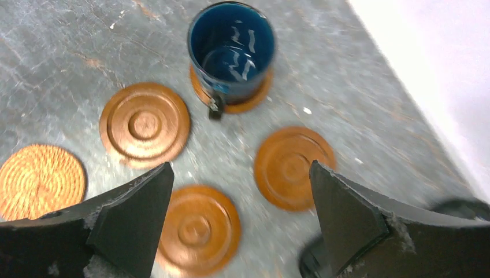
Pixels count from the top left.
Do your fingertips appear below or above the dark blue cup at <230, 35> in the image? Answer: below
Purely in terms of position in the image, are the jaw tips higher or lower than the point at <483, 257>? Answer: higher
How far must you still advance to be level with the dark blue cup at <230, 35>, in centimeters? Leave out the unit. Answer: 20.1
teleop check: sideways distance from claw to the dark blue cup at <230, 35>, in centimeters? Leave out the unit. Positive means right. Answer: -1.5
